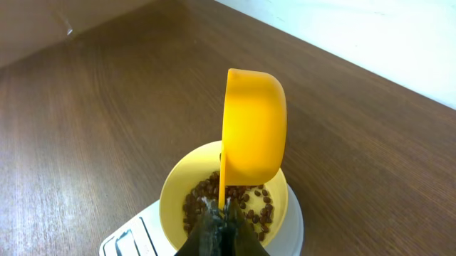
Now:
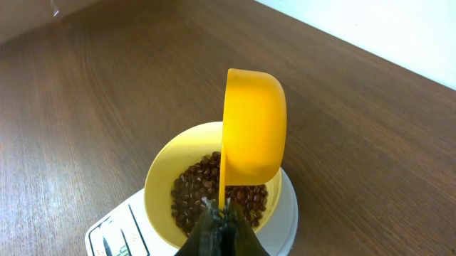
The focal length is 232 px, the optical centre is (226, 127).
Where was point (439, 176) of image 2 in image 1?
[439, 191]
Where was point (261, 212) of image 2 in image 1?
[268, 226]
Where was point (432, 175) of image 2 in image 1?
[431, 191]
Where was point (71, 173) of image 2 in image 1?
[85, 187]
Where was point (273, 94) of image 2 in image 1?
moved
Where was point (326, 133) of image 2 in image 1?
[329, 149]
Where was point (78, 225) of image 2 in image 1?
[92, 237]
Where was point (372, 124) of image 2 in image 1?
[373, 141]
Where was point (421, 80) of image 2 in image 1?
[419, 98]
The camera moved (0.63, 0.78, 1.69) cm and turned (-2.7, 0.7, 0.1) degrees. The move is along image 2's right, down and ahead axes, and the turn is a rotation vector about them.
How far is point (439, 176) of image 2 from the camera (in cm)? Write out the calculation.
Same point in image 1: (439, 191)
Lens distortion: small
With the camera's turn undone = (439, 191) rotated by (2.7, -0.7, -0.1) degrees = (432, 178)
Parallax in x = 432 - 439 = -7 px, too small to triangulate
Estimated depth ~ 24.6 cm
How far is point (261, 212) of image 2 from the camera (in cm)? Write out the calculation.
Same point in image 1: (268, 226)
Lens distortion: small
With the camera's turn undone = (268, 226) rotated by (2.7, -0.7, -0.1) degrees = (264, 213)
Parallax in x = 264 - 261 = 3 px, too small to triangulate
Estimated depth ~ 20.8 cm
